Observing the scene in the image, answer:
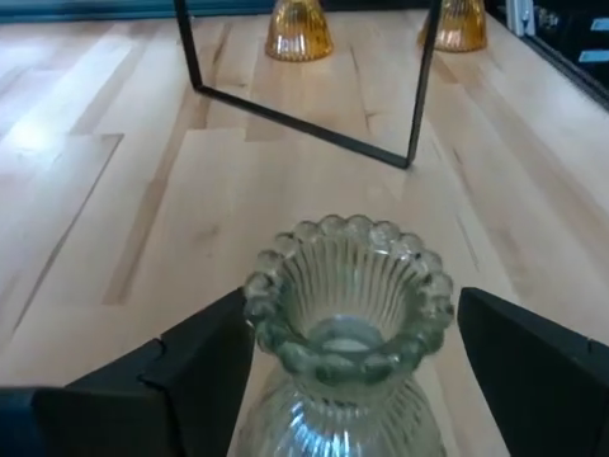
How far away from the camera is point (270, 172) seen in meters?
0.278

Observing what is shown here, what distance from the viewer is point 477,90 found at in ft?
1.248

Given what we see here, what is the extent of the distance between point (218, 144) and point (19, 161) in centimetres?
13.6

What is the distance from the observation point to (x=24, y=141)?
310 millimetres

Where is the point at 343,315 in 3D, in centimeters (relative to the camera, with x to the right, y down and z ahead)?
(1.0, 2.3, 10.8)

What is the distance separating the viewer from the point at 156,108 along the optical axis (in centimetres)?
34.9

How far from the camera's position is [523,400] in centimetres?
7.6

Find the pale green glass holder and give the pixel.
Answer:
(347, 333)

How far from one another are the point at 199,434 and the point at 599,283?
213mm

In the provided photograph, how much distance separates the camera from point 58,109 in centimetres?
34.8

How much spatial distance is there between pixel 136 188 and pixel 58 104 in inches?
6.07

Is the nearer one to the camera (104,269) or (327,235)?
(327,235)

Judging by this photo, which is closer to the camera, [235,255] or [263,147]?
[235,255]

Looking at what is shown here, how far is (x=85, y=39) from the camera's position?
1.544ft

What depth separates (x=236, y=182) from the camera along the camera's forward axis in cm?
27.1

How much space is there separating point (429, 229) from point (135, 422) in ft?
0.679

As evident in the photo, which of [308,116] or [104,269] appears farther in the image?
[308,116]

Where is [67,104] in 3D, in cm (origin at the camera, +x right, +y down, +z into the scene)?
(-20.0, -10.5, 35.4)
